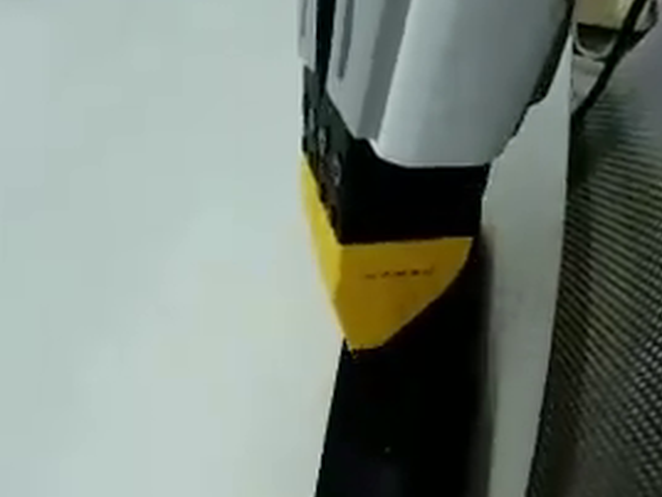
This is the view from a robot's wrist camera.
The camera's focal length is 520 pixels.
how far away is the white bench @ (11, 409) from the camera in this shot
Around 15.4 centimeters.
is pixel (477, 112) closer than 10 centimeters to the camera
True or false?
True.
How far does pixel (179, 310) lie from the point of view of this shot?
Around 17.1 centimeters.
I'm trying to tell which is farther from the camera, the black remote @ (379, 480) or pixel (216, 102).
Pixel (216, 102).
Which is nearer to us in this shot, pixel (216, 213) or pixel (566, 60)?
Pixel (216, 213).
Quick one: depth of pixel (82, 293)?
Around 18.0 centimeters.
